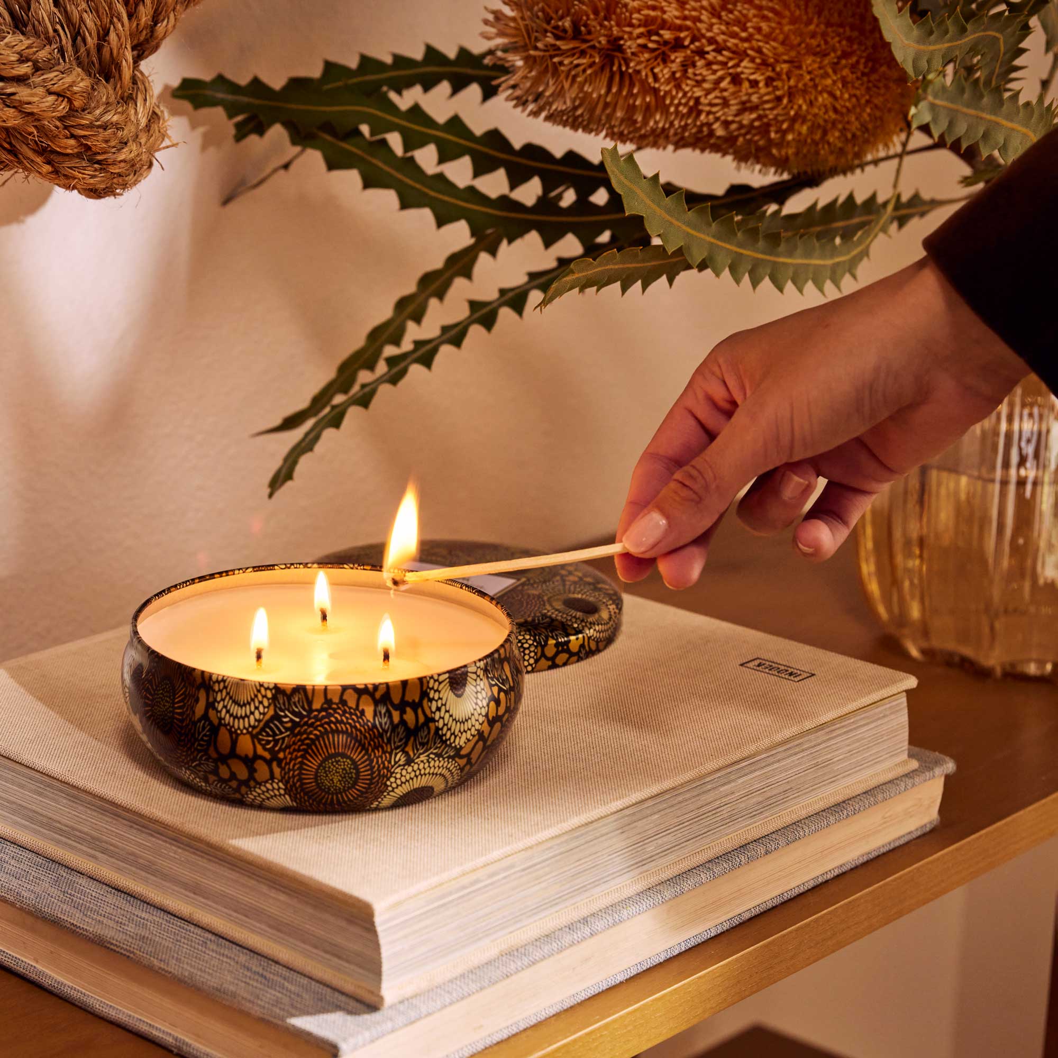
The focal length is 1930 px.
[INFO] the round tin candle vessel at (321, 715) depth: 53.5 centimeters
[INFO] estimated 3D distance, the round tin candle vessel at (321, 715) to the wooden matchstick at (502, 565): 9.5 centimeters
[INFO] d(the point at (607, 866), the candle tin lid at (531, 599)): 18.4 centimeters
[INFO] estimated depth of the candle tin lid at (531, 599): 73.4 centimeters
[INFO] farther from viewpoint the point at (288, 526) vs the point at (42, 884): The point at (288, 526)
